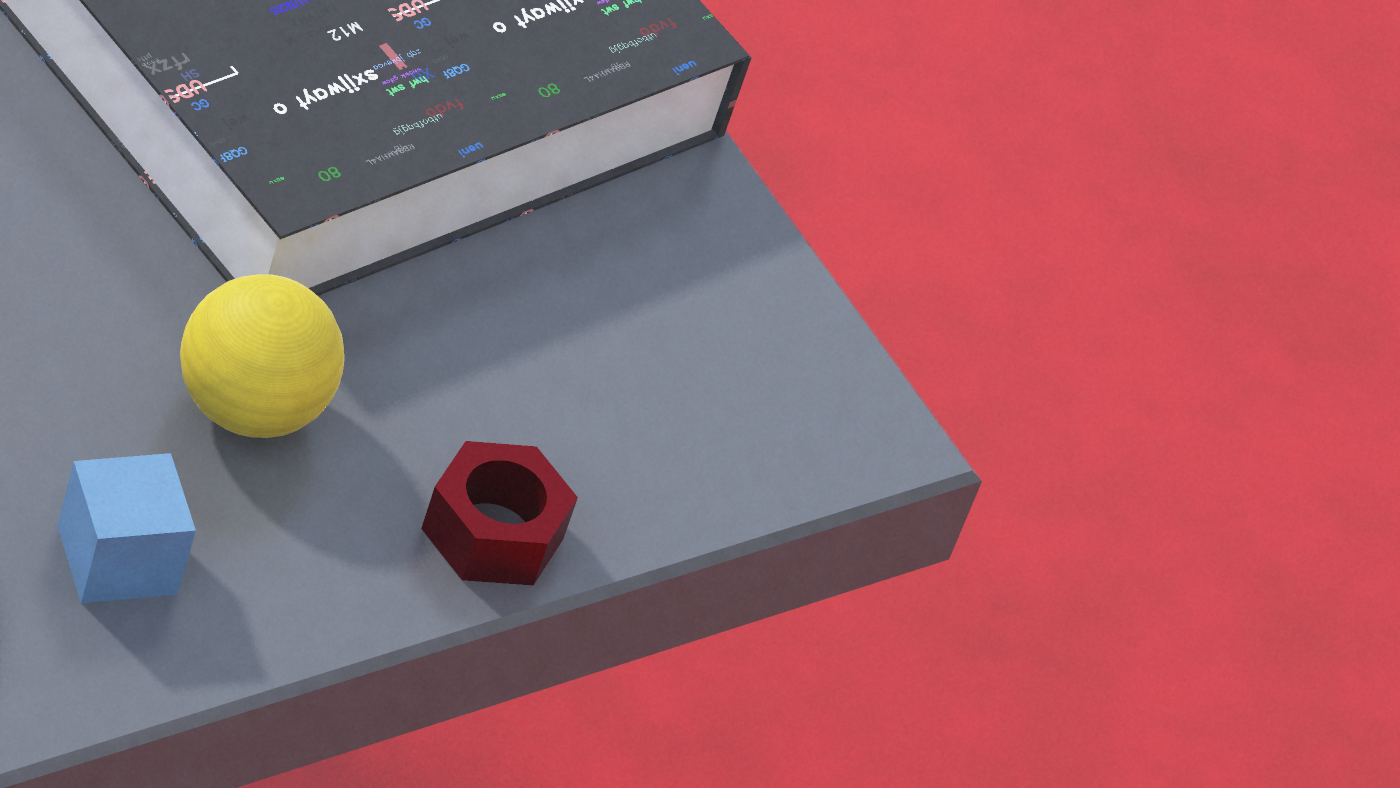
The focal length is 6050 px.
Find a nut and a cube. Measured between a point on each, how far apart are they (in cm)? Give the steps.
Nut: pixel (511, 489), depth ≈ 122.8 cm
Cube: pixel (126, 528), depth ≈ 117.8 cm
Offset across the image ≈ 7.4 cm
Depth offset = 122.8 − 117.8 = 5.0 cm
Total distance = √(offset across the image² + depth offset²) = √(7.4² + 5.0²) = 8.9 cm
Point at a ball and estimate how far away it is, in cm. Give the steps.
Location: (262, 356)
Opposite edges: (189, 319), (335, 392)
Size in the image = √((335 − 189)² + (392 − 319)²) = 163 px
Real size ≈ 3.3 cm
Distance from the camera = focal length × real size ÷ size in the image = 6050 × 3.3 ÷ 163 = 122.5 cm
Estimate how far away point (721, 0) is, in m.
2.339
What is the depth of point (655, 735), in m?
2.085
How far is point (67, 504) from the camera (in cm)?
119.2
